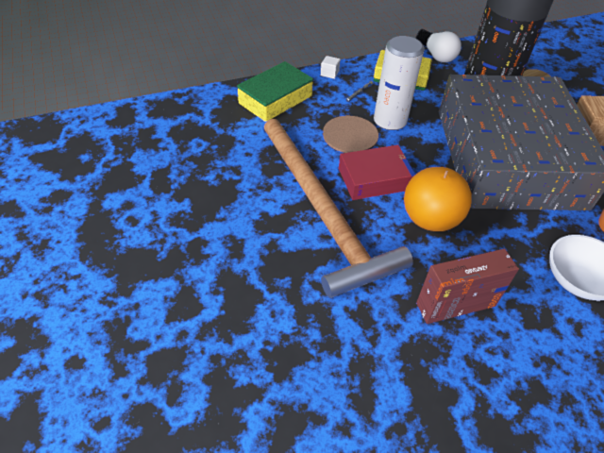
Question: Quick one: depth of the cube at [329, 67] (centimeters)?
Answer: 86.4 cm.

Question: Of the bowl at [579, 265] and the bulb at [441, 44], which one is farther from the camera?
Answer: The bulb.

Question: How far back from the lens is the hammer at [337, 226] (centimeters)?
Answer: 62.9 cm.

Question: Which is nearer to the camera, would you say: point [448, 5] or point [159, 404]?
Answer: Point [159, 404].

